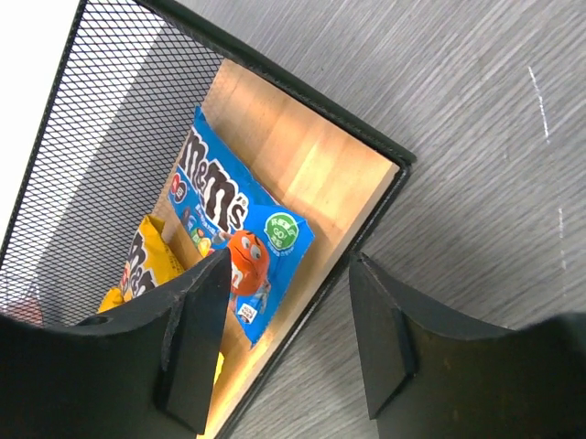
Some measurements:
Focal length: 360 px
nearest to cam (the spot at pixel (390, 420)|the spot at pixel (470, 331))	spot at pixel (470, 331)
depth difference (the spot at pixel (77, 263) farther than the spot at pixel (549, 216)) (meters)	0.29
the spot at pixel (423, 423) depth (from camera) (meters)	0.07
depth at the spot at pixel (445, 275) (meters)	0.14
